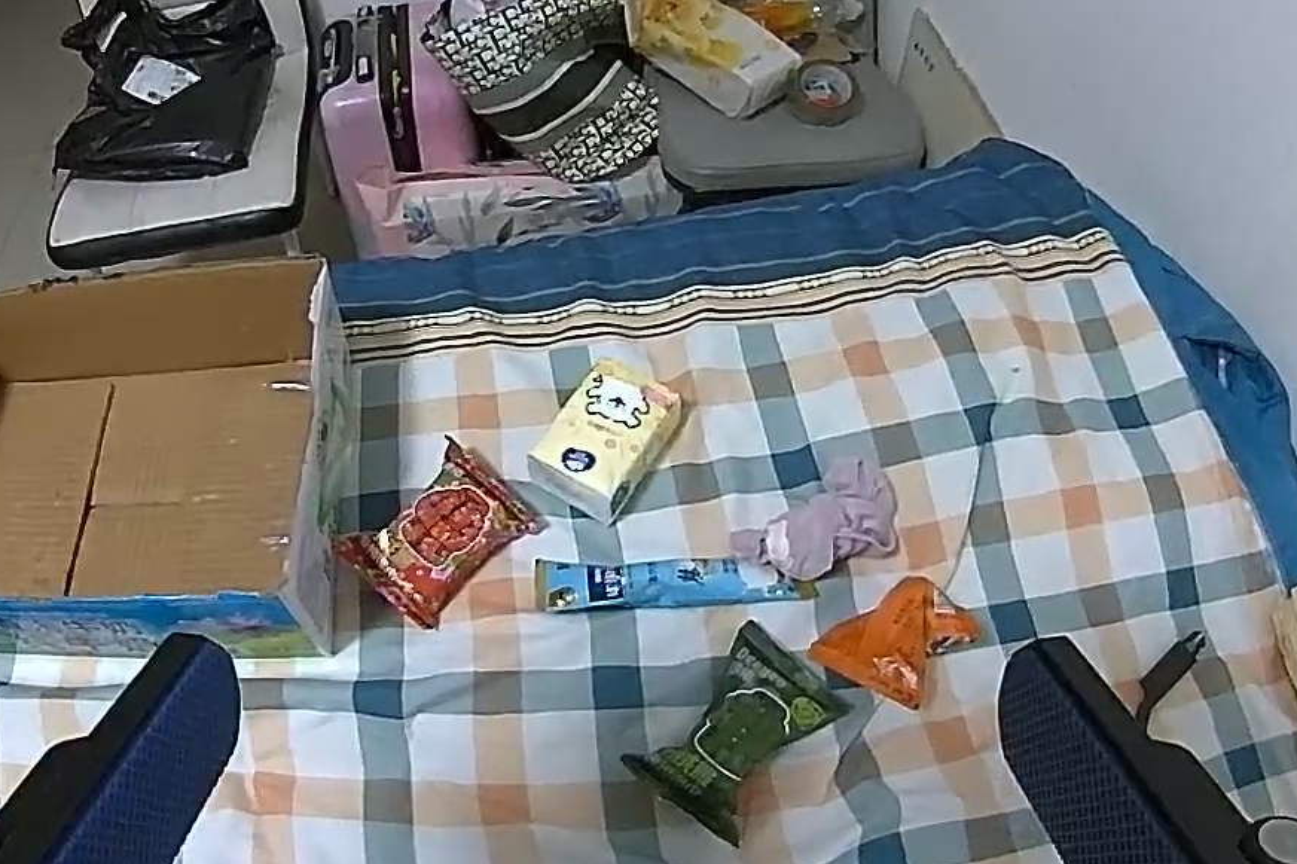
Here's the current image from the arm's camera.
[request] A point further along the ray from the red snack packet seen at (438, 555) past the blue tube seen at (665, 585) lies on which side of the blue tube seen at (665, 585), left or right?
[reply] Right.
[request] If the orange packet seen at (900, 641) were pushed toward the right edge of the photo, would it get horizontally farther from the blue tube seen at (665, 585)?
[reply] Yes.
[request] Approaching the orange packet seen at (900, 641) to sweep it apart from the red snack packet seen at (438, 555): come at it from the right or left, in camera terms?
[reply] Left.
